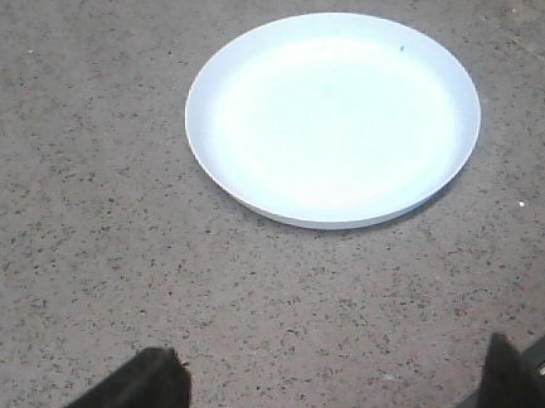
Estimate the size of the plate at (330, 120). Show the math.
True size ≈ 18.1 cm
Opposite edges: (185, 120), (480, 120)
Size in pixels = 480 - 185 = 295 px
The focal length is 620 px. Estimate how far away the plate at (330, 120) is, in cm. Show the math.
Depth = focal length × true size / size in pixels = 620 × 18.1 / 295 = 38.0 cm
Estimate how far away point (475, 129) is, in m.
0.38
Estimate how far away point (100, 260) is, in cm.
34.8
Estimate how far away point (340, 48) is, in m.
0.44
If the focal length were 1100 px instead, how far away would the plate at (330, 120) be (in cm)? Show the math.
Depth = focal length × true size / size in pixels = 1100 × 18.1 / 295 = 67.5 cm
